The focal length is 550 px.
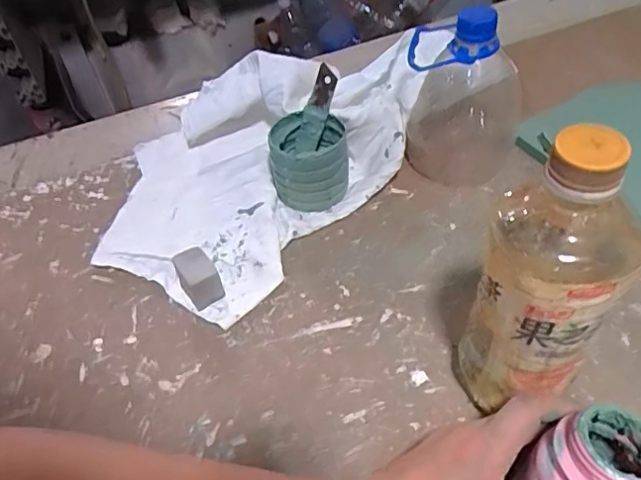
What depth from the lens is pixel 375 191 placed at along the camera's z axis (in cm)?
48.6

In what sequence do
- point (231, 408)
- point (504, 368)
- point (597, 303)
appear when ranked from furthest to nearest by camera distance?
1. point (231, 408)
2. point (504, 368)
3. point (597, 303)

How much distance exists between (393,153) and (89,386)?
11.95 inches

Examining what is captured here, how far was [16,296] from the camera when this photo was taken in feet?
1.523

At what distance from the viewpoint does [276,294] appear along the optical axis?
0.436m

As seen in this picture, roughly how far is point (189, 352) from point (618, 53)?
52.5cm

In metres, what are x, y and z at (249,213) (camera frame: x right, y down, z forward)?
(-0.062, -0.023, 0.483)

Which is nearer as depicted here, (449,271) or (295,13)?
(449,271)

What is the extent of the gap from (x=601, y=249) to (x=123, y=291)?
35.6 cm

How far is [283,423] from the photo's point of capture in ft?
1.213

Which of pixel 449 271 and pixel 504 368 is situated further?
pixel 449 271

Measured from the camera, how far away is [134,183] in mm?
523

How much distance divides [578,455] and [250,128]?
405 mm

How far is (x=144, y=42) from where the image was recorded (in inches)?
63.07

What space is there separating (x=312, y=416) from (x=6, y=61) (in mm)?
1213

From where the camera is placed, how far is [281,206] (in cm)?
48.6

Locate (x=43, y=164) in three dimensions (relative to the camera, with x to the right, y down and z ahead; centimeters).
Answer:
(-28.9, -7.9, 57.7)

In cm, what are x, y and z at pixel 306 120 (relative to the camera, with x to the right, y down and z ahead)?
(-1.2, -10.2, 47.1)

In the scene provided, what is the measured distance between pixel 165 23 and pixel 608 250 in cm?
152.8

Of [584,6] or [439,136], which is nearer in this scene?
[439,136]

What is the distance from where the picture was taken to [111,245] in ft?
1.544

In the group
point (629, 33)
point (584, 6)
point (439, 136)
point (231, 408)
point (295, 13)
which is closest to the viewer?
point (231, 408)

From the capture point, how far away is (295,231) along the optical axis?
1.528 ft
